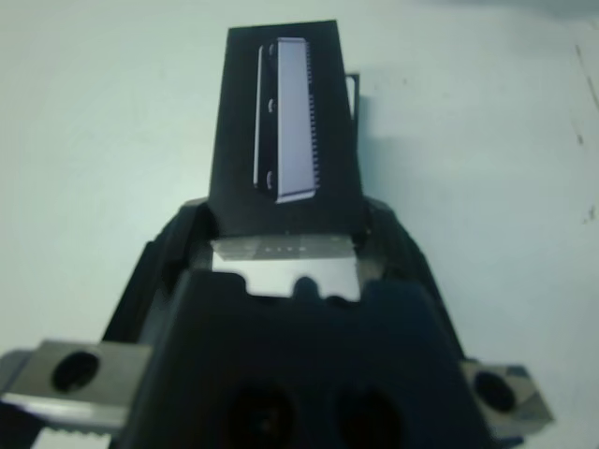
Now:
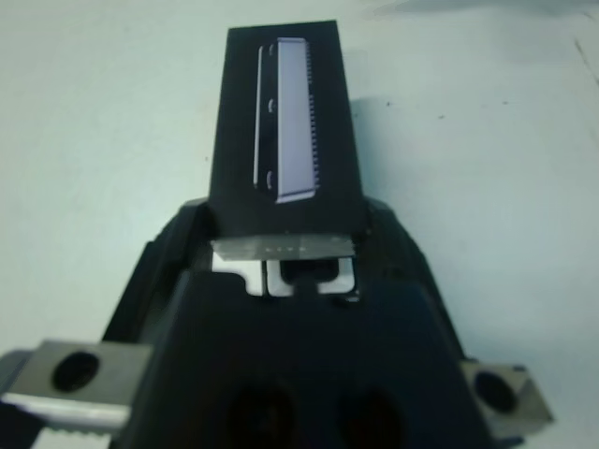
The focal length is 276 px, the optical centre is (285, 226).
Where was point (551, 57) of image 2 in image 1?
[552, 59]
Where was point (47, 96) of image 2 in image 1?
[127, 51]
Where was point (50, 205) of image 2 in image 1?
[122, 137]
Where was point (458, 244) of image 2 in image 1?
[440, 200]
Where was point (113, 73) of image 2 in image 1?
[184, 38]
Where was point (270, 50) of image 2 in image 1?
moved
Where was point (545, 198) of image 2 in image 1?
[521, 173]
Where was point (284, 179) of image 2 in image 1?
moved
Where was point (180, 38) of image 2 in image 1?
[242, 15]
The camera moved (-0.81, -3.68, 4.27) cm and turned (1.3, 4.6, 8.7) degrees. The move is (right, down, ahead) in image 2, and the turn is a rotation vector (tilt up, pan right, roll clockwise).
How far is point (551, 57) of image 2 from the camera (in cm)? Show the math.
In image 1: (552, 59)
Lens distortion: too large to triangulate
Depth ≈ 16.0 cm
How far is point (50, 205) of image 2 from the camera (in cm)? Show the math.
In image 1: (122, 137)
Lens distortion: small
Corrected for the turn = (122, 137) rotated by (-1.3, -4.6, -8.7) degrees = (80, 168)
Shift in y = 168 − 205 = -37 px
Pixels from centre = 168 − 226 = -58 px
Depth = (focal length × move down − pixels from centre × move ahead) ÷ shift = (276 × (-3.68) − (-58) × 4.27) ÷ (-37) = (-1015.68 − (-247.66)) ÷ (-37) = -768.02 ÷ (-37) = 20.8 cm
